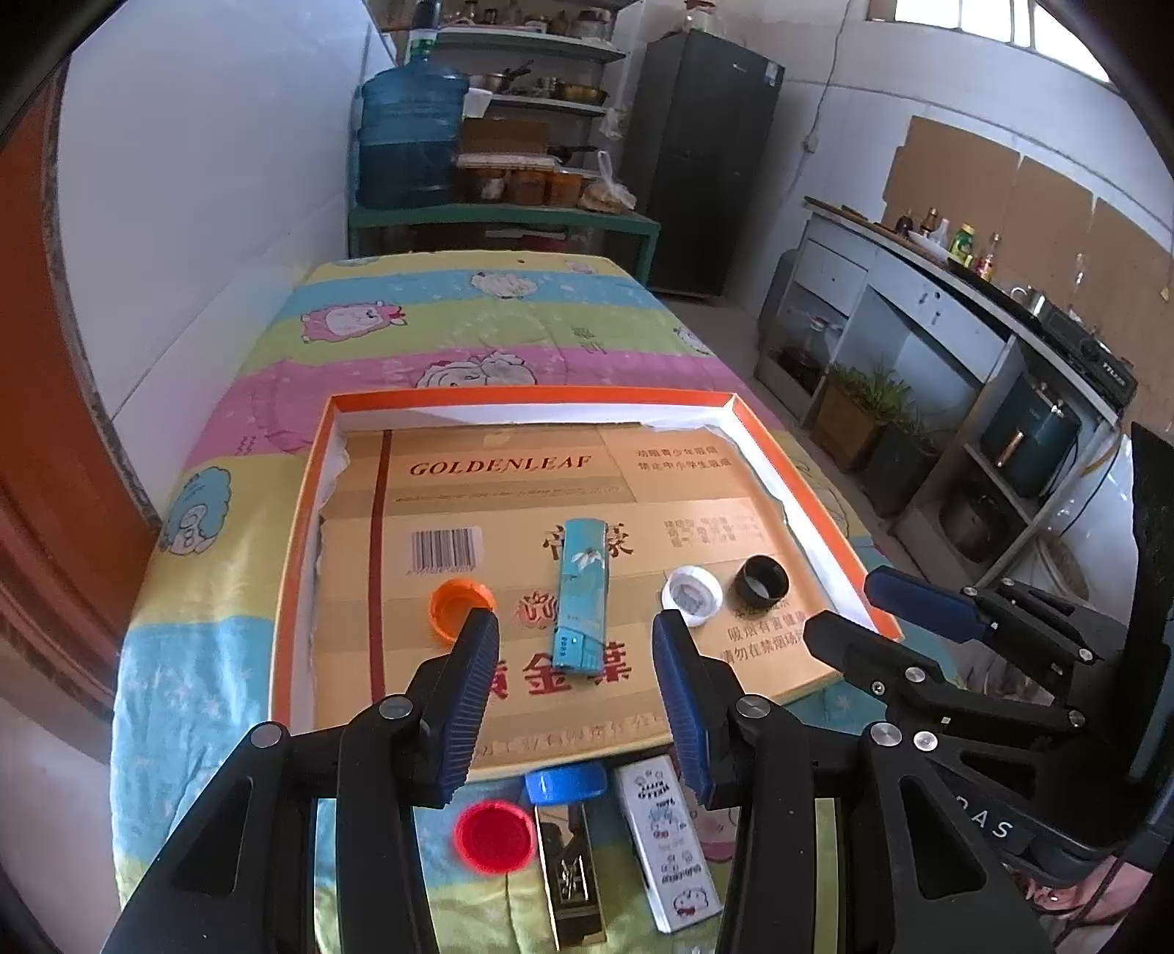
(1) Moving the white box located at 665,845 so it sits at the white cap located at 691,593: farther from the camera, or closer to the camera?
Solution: farther
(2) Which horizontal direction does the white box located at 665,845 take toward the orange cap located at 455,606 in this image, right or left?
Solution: left
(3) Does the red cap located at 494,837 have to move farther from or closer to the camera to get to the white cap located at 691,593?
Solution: farther
